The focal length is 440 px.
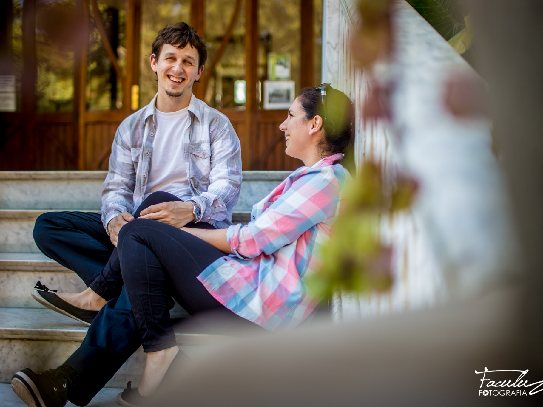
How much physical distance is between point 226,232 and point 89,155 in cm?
372

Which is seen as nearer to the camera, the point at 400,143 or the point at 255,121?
the point at 400,143

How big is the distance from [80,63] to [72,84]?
13.0 ft

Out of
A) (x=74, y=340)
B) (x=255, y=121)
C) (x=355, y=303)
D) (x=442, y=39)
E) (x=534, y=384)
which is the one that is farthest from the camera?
(x=255, y=121)

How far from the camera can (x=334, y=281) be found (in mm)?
438

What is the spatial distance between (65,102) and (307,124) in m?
3.90

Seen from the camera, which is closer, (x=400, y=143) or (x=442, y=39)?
(x=400, y=143)

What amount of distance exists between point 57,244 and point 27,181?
112 centimetres

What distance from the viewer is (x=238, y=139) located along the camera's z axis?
2.03 meters

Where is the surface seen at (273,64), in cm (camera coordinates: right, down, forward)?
(2, -144, 454)

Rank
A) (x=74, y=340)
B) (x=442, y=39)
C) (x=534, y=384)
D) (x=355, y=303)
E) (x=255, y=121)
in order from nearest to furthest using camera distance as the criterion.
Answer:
1. (x=534, y=384)
2. (x=442, y=39)
3. (x=355, y=303)
4. (x=74, y=340)
5. (x=255, y=121)

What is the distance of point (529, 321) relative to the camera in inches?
14.4

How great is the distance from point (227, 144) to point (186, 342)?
892 millimetres

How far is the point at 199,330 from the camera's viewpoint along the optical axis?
64.4 inches

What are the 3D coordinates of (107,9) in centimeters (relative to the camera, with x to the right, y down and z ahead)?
(-173, -204, 461)

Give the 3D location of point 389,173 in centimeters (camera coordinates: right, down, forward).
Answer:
(15, -4, 57)

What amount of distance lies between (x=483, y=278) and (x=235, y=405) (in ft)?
0.76

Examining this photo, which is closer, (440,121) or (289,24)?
(440,121)

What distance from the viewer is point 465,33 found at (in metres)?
1.59

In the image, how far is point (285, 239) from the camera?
1.45 m

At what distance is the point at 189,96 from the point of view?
214cm

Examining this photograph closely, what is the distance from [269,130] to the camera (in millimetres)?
4453

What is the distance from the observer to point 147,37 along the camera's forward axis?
466cm
